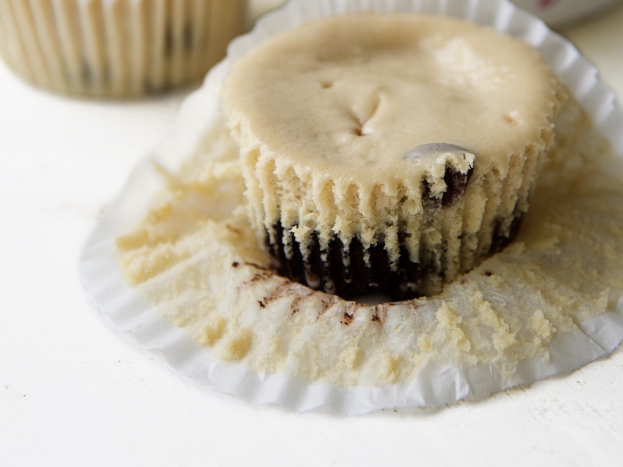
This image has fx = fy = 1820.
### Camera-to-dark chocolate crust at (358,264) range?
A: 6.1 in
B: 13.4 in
B

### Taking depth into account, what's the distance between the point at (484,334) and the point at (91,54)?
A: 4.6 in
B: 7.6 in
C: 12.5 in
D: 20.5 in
A

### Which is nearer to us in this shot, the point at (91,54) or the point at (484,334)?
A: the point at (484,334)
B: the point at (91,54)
A

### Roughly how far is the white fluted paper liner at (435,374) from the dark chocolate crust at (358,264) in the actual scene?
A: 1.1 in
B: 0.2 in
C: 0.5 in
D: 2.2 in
A

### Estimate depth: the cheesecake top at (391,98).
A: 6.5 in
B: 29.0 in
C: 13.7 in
C

